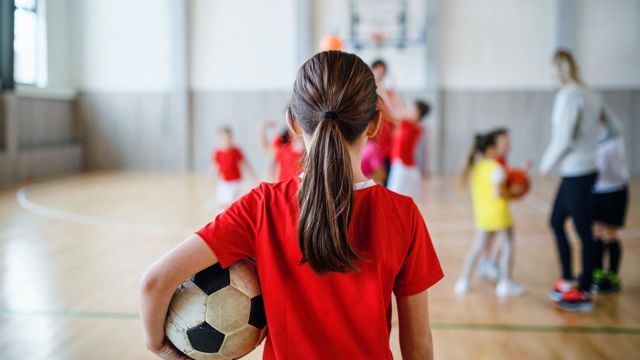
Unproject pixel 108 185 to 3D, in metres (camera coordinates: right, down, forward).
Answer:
(-3.46, 0.09, 8.63)

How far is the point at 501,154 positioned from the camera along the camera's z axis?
353 cm

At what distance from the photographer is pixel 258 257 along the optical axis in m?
1.04

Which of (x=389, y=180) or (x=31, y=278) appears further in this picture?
(x=389, y=180)

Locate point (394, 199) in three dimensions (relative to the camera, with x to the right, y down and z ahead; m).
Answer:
(0.15, 0.04, 1.07)

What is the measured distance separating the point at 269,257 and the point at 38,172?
975 centimetres

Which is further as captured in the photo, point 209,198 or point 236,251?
point 209,198

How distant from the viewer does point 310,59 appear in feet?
3.50

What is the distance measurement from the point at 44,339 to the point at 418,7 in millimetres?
9424

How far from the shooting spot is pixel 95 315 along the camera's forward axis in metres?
2.92

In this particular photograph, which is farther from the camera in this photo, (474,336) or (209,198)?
(209,198)

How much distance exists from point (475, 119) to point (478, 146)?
24.0 ft

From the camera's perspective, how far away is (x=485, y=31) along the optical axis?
10.2m

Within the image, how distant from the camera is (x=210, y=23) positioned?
1068 centimetres

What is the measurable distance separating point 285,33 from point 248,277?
32.8 ft

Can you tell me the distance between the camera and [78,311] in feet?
9.82

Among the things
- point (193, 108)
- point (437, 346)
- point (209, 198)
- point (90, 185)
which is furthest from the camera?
point (193, 108)

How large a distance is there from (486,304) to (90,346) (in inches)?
85.3

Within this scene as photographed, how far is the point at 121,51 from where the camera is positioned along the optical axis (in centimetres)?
1086

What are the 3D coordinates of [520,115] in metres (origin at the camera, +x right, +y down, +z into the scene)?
(3.94, -1.26, 10.40)

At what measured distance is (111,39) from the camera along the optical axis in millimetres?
10833

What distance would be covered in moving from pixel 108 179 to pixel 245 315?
9072mm

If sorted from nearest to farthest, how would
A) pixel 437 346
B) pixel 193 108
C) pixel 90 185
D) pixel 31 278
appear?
1. pixel 437 346
2. pixel 31 278
3. pixel 90 185
4. pixel 193 108
